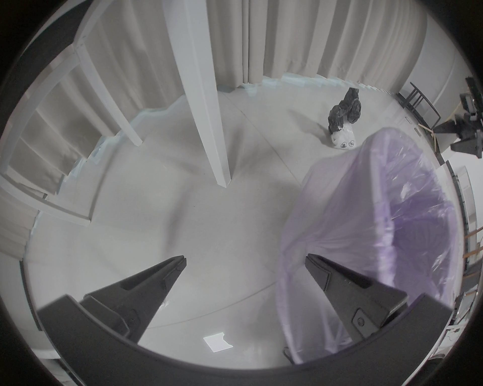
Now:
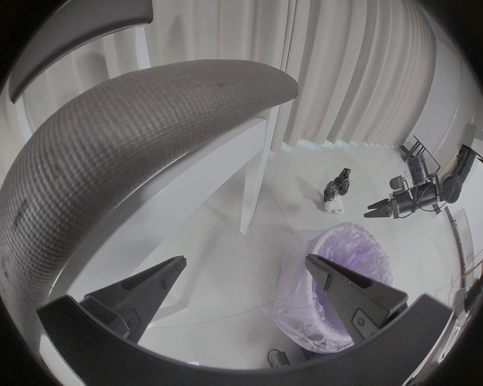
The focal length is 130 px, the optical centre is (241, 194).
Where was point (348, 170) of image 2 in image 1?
[355, 90]
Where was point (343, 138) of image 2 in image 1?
[337, 74]
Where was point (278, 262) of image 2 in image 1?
[280, 221]
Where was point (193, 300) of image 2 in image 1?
[170, 291]
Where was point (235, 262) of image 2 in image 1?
[216, 229]
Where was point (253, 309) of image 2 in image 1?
[254, 294]
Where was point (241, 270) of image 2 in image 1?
[228, 240]
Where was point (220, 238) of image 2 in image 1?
[192, 199]
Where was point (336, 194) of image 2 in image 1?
[345, 121]
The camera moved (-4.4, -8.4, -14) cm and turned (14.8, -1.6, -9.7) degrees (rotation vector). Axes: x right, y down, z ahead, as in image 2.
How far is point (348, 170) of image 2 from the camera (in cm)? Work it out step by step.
In image 1: (355, 90)
Lens distortion: too large to triangulate
Estimated depth ≈ 43.4 cm
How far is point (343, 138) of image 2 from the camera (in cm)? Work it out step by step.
In image 1: (337, 74)
Lens distortion: too large to triangulate
Estimated depth ≈ 88.3 cm
